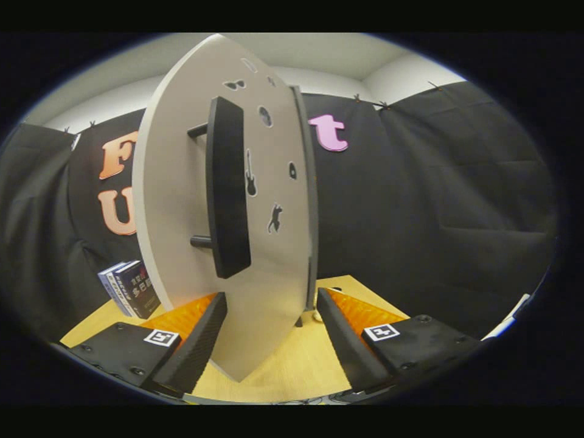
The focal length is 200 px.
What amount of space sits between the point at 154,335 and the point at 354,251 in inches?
41.47

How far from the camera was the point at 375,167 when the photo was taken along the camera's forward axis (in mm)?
1010

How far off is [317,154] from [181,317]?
98.4 cm

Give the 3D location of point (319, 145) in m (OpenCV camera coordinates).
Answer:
(0.148, -0.426, 0.947)

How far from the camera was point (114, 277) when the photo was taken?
378 mm

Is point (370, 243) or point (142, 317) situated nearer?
point (142, 317)

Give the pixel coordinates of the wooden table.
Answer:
(300,365)

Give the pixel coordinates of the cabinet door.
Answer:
(179, 201)

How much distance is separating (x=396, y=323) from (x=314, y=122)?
1.083m

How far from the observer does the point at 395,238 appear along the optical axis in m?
1.048

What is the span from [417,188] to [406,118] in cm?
51.0

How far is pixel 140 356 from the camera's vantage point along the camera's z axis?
4.2cm

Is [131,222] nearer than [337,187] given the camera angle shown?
Yes

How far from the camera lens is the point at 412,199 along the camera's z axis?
3.286 feet

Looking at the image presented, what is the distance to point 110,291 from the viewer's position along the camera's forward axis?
38.3 centimetres

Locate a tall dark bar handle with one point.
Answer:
[227, 188]

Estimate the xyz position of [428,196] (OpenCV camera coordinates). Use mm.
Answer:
(762, -147, 912)

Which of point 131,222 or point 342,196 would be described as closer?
point 131,222

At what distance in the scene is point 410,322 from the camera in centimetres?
7.5

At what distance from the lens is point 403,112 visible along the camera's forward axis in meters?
0.941
